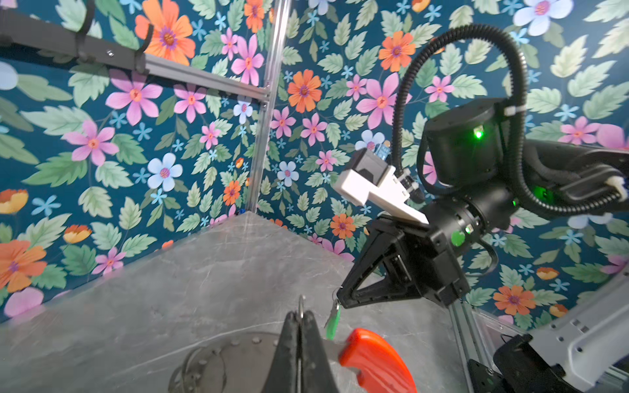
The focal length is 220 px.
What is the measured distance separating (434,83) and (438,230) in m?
0.542

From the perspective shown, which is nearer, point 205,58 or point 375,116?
point 205,58

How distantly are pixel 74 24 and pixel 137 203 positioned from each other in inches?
12.00

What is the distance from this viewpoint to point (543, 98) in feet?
1.614

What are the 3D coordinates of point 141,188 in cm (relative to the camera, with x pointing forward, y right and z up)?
(49.2, -35.7, 2.2)

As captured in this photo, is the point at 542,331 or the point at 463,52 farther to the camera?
the point at 463,52

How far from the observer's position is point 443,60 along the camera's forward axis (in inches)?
21.64

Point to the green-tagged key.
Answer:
(333, 323)

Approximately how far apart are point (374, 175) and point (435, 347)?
1.629ft

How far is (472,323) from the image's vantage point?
0.589 metres

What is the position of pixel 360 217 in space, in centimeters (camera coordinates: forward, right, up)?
(73.6, 19.7, -5.9)

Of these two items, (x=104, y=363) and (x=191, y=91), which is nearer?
(x=104, y=363)

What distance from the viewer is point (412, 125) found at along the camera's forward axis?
0.611m

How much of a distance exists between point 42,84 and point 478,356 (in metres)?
0.936

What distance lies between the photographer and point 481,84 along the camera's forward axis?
53.0 centimetres

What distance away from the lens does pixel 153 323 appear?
1.284 feet

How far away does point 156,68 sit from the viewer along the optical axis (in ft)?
1.340

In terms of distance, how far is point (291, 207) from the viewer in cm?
84.2
